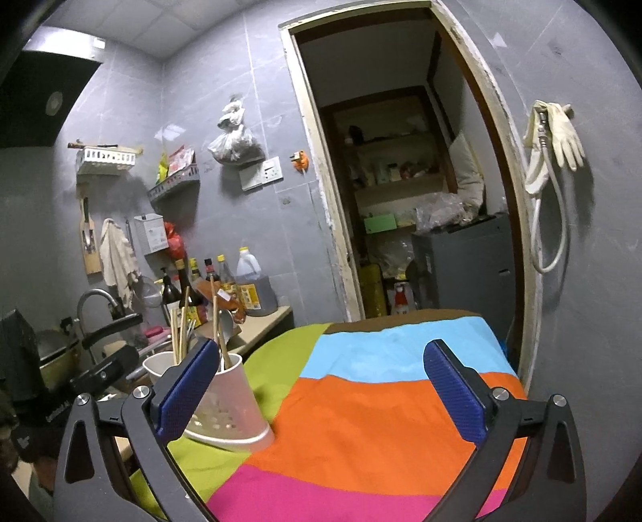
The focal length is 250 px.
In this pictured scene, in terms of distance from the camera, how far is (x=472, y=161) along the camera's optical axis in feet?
4.065

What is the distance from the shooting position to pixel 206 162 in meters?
0.914

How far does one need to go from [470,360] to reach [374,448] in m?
0.205

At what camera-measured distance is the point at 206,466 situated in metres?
0.217

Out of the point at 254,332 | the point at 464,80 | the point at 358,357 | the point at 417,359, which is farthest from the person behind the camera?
the point at 464,80

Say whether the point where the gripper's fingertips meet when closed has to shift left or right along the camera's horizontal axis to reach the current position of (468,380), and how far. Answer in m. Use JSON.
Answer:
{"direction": "right", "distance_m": 0.054}

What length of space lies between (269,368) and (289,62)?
1.070 meters

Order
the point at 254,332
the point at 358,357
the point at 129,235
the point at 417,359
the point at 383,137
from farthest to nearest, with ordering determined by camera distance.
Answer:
the point at 383,137, the point at 129,235, the point at 254,332, the point at 358,357, the point at 417,359

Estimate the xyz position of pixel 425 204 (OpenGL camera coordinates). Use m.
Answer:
(0.588, 0.352, -1.233)

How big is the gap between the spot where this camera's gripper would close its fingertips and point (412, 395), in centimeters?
25.4

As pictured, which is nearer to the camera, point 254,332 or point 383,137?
point 254,332

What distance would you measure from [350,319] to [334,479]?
702 millimetres

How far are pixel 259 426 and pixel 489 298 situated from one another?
1.240m

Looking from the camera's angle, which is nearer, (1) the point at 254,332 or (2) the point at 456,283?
(1) the point at 254,332

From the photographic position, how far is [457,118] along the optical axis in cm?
127.8

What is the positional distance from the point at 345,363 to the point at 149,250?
886 mm

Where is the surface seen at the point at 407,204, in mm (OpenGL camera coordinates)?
(751, 541, -1956)

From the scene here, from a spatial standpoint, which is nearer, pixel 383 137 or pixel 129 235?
pixel 129 235

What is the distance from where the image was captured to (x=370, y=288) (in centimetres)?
182.5

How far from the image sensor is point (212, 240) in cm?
97.1

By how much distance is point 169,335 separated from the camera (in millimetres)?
807

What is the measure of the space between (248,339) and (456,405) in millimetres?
655

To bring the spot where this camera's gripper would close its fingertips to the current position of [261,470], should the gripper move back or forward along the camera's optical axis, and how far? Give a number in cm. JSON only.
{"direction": "forward", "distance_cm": 8.5}

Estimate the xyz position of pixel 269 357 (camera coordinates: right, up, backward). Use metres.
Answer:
(-0.107, -0.196, -0.513)

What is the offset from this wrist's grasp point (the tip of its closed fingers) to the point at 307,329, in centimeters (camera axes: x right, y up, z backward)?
(-3.1, -12.1, -49.7)

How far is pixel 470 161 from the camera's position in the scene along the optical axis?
4.107ft

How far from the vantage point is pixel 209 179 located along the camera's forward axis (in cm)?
92.3
